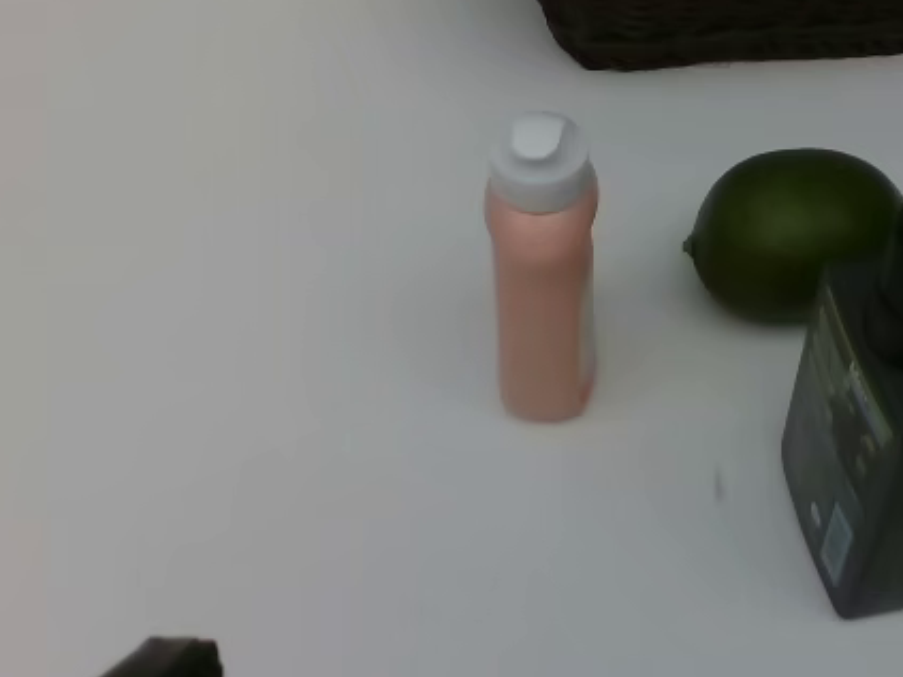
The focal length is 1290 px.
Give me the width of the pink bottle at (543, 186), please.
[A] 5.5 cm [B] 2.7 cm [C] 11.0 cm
B
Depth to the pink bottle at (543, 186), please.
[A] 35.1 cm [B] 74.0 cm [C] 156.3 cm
A
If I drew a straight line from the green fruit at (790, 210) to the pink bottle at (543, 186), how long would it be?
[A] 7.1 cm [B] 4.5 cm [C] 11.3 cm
C
